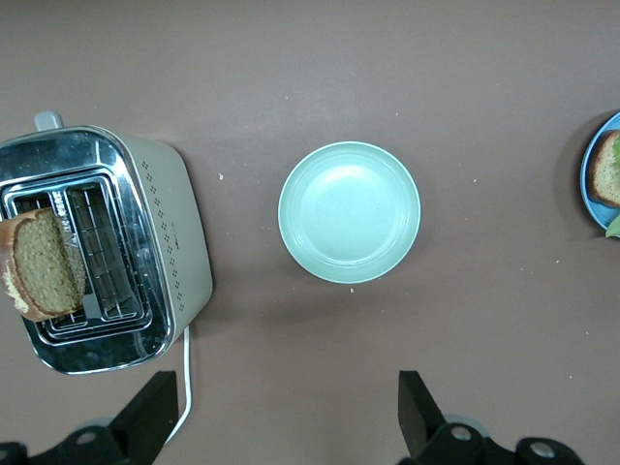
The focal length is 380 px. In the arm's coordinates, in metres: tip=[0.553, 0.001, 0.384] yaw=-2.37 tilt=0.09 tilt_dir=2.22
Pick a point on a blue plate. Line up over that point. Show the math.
Blue plate: at (350, 199)
Going straight down, the gripper lands at: (308, 232)
Gap right in the image ≈ 0.060 m
Gap up in the image ≈ 0.046 m
Image right, in the arm's axes = (cos(yaw), sin(yaw)) = (cos(-2.37), sin(-2.37)) = (-0.717, -0.697)
Image up, in the arm's axes = (-sin(yaw), cos(yaw)) = (0.697, -0.717)
Move = gap right · image right + gap up · image up = 0.060 · (-0.717, -0.697) + 0.046 · (0.697, -0.717) = (-0.011, -0.075) m
Goal = tip + move = (0.553, 0.001) + (-0.011, -0.075) = (0.542, -0.074) m
Length of the move = √((-0.011)² + (-0.075)²) = 0.076 m
Lined up before the move (within 0.02 m)? 0.076 ≥ 0.02, so no
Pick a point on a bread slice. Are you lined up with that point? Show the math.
Bread slice: at (44, 288)
Going straight down, the gripper lands at: (308, 232)
Gap right in the image ≈ -0.244 m
Gap up in the image ≈ -0.013 m
Image right, in the arm's axes = (cos(yaw), sin(yaw)) = (cos(-2.37), sin(-2.37)) = (-0.717, -0.697)
Image up, in the arm's axes = (-sin(yaw), cos(yaw)) = (0.697, -0.717)
Move = gap right · image right + gap up · image up = -0.244 · (-0.717, -0.697) + (-0.013) · (0.697, -0.717) = (0.166, 0.179) m
Goal = tip + move = (0.553, 0.001) + (0.166, 0.179) = (0.719, 0.180) m
Length of the move = √(0.166² + 0.179²) = 0.244 m
Lined up (within 0.02 m)? 0.244 ≥ 0.02, so no
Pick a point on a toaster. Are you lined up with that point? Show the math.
Toaster: at (117, 189)
Going straight down, the gripper lands at: (308, 232)
Gap right in the image ≈ -0.178 m
Gap up in the image ≈ 0.075 m
Image right, in the arm's axes = (cos(yaw), sin(yaw)) = (cos(-2.37), sin(-2.37)) = (-0.717, -0.697)
Image up, in the arm's axes = (-sin(yaw), cos(yaw)) = (0.697, -0.717)
Move = gap right · image right + gap up · image up = -0.178 · (-0.717, -0.697) + 0.075 · (0.697, -0.717) = (0.180, 0.070) m
Goal = tip + move = (0.553, 0.001) + (0.180, 0.070) = (0.733, 0.071) m
Length of the move = √(0.180² + 0.070²) = 0.193 m
Lined up (within 0.02 m)? 0.193 ≥ 0.02, so no
